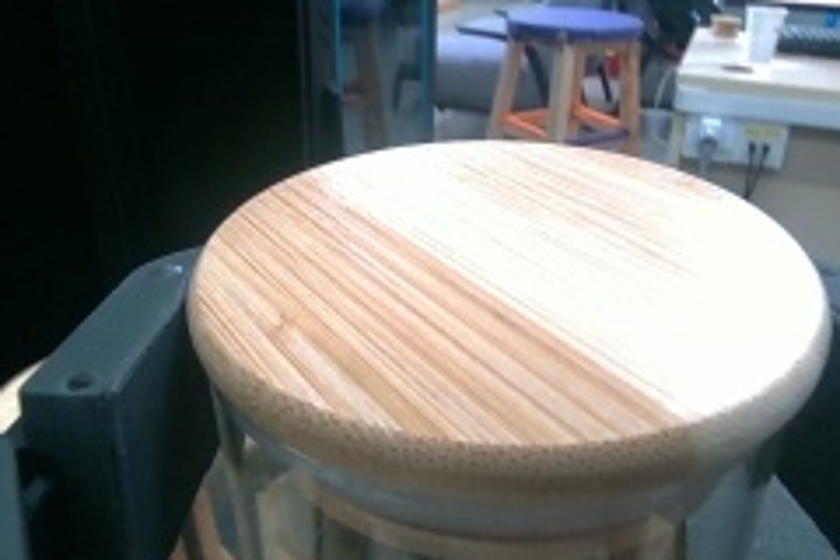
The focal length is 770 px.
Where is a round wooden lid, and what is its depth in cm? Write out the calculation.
Pixel: (505, 323)
Opposite edges: (190, 320), (827, 320)
Size in pixels = 827 − 190 = 637 px
Actual size ≈ 6.2 cm
Distance = focal length × actual size / size in pixels = 770 × 6.2 / 637 = 7.5 cm
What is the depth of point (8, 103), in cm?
118.6
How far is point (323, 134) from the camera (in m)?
1.344
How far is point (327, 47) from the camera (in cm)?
130.7
